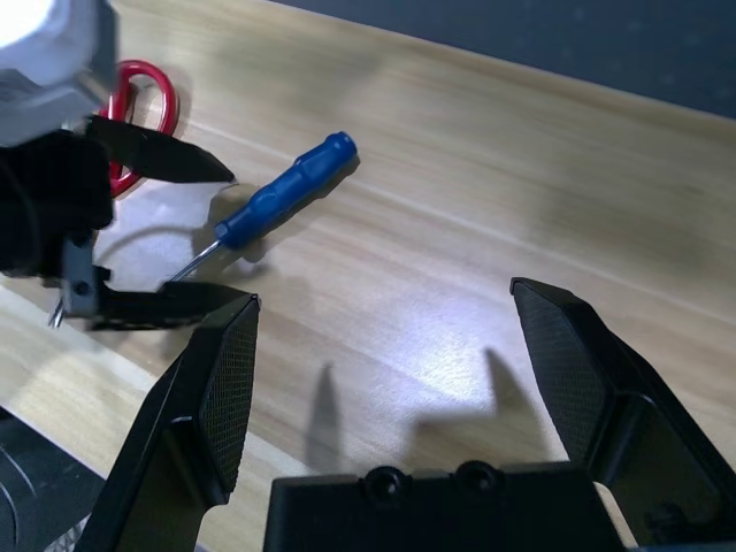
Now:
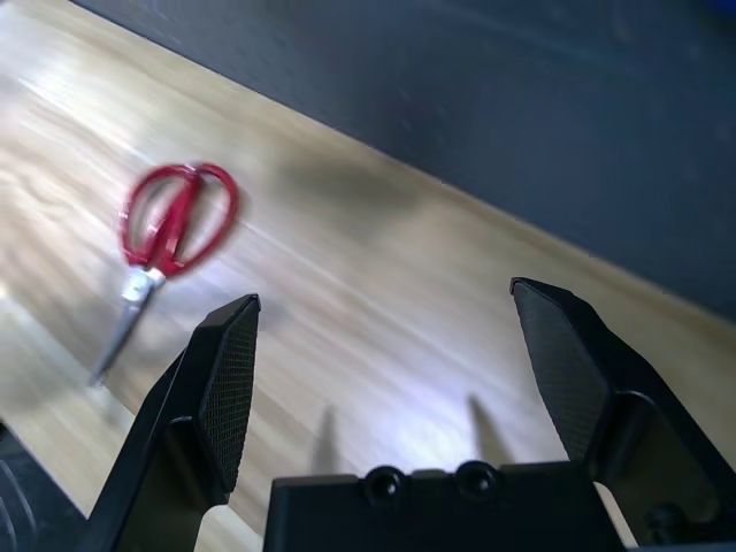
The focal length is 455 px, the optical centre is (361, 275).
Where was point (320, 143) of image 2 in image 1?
[258, 19]
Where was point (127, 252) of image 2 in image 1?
hidden
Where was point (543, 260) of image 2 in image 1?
[530, 99]
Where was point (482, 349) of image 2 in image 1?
[477, 206]
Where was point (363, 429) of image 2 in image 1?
[361, 314]
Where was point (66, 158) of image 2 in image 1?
out of view
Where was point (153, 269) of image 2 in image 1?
hidden
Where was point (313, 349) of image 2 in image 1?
[290, 241]
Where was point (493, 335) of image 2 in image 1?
[487, 189]
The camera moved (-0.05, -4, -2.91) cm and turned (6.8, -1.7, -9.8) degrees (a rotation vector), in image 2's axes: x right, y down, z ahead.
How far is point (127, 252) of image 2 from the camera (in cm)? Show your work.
Same point in image 1: hidden, so can't triangulate
Depth by eye ≈ 31.6 cm
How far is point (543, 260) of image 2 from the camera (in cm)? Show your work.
Same point in image 1: (530, 99)
Lens distortion: small
With the camera's turn undone = (530, 99) rotated by (-6.8, 1.7, 9.8) degrees = (562, 188)
Disparity in y = 188 - 260 = -72 px
Pixels from centre = 188 - 275 = -87 px
Depth = (focal length × move down - pixels from centre × move ahead) / disparity = (455 × (-4) - (-87) × (-2.91)) / (-72) = (-1820 - 253.17) / (-72) = -2073.17 / (-72) = 28.8 cm
